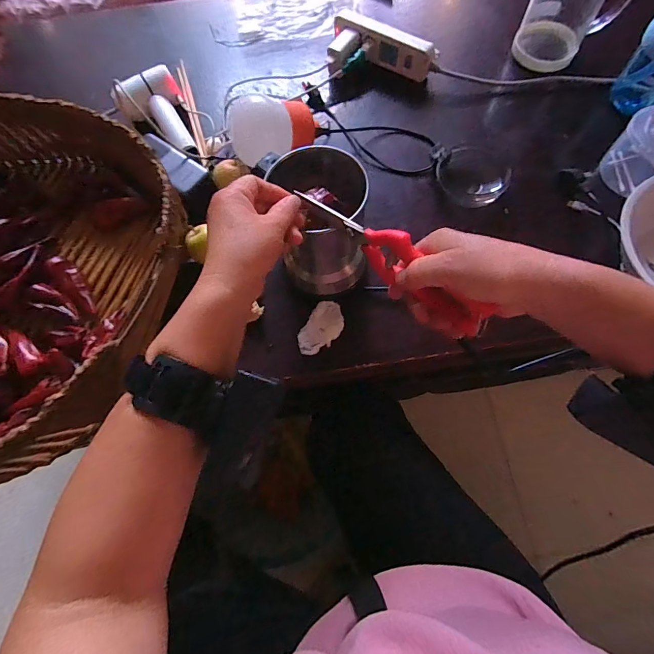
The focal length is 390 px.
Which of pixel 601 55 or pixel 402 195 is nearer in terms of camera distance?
pixel 402 195

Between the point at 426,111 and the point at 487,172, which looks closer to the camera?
the point at 487,172

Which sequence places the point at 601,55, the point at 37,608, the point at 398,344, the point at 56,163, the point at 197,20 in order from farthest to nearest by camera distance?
1. the point at 601,55
2. the point at 197,20
3. the point at 56,163
4. the point at 398,344
5. the point at 37,608

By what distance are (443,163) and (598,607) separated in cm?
109.5

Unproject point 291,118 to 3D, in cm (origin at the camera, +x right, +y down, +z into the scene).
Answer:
(-4.9, -28.9, 50.9)

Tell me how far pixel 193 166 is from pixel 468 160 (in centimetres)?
40.2

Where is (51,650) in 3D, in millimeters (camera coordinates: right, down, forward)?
(-132, 154, 203)

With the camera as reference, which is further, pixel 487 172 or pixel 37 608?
pixel 487 172

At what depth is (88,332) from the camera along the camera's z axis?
0.464m

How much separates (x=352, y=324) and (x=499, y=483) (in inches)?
24.73

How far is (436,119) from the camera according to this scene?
61.1 centimetres

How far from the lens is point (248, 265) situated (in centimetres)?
27.4

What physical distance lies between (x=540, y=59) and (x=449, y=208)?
36.3 centimetres

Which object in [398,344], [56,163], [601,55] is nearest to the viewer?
[398,344]

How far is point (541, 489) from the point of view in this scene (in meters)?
0.901

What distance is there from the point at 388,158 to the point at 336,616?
22.80 inches

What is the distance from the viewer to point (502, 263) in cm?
25.5

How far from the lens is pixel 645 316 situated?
22.5 cm

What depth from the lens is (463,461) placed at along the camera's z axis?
910mm

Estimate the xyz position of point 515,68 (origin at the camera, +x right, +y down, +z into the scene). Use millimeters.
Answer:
(339, -467, 650)

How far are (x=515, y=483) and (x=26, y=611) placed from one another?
0.932 meters

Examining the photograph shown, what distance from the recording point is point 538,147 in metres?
0.561

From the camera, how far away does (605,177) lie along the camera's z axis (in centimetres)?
55.4
